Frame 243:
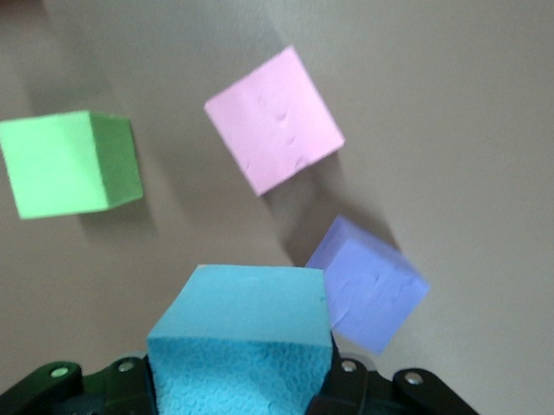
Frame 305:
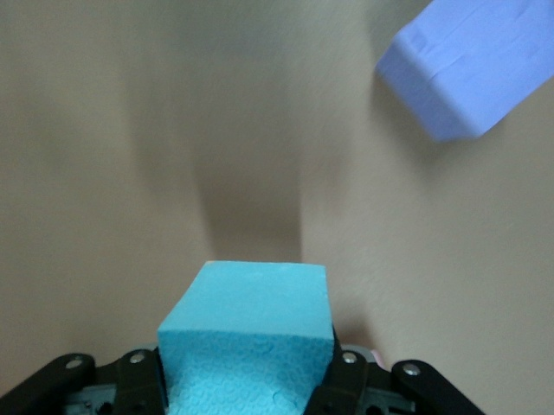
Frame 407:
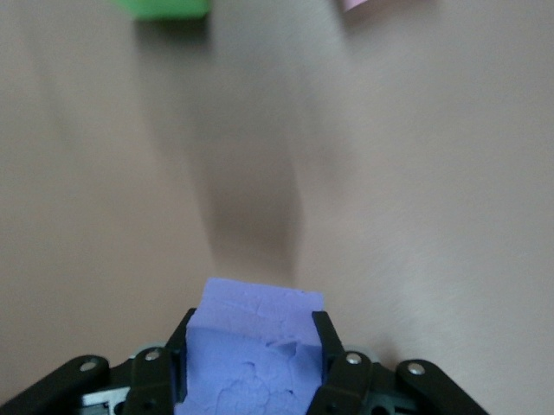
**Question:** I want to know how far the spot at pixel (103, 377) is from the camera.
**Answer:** It's 10.8 centimeters away.

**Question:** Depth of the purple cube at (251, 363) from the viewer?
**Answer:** Depth: 12.4 centimeters.

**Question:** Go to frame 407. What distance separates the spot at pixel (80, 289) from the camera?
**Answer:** About 29.9 centimeters.

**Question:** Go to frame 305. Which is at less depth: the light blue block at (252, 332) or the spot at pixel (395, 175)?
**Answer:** Should be the light blue block at (252, 332).

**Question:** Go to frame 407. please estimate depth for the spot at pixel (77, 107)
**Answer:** It's about 26.8 centimeters away.

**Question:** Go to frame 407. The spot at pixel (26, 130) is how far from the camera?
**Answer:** About 27.9 centimeters from the camera.

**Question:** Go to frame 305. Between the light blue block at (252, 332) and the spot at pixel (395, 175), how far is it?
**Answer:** My estimate is 15.6 centimeters.

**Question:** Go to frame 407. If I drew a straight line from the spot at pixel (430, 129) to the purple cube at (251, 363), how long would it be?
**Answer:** My estimate is 18.8 centimeters.

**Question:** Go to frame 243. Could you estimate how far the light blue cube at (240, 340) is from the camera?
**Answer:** It's about 10.7 centimeters away.

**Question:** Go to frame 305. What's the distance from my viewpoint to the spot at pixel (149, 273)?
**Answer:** Around 25.1 centimeters.

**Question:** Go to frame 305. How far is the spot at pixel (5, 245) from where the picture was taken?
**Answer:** Somewhere near 25.7 centimeters.

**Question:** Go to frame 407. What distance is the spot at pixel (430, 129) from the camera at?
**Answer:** It's 22.5 centimeters away.

